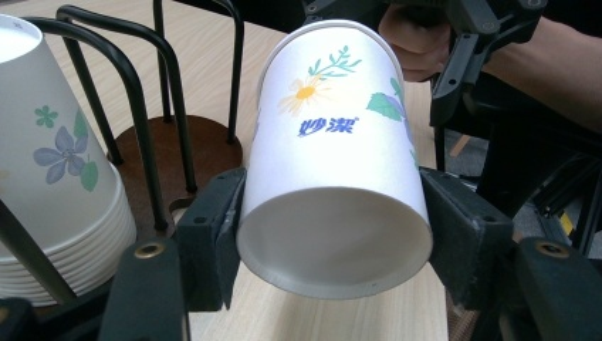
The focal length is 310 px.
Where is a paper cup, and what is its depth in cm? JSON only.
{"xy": [335, 239], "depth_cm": 7.4}
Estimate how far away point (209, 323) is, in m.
0.18
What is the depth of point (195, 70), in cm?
38.2
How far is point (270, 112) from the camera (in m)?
0.09
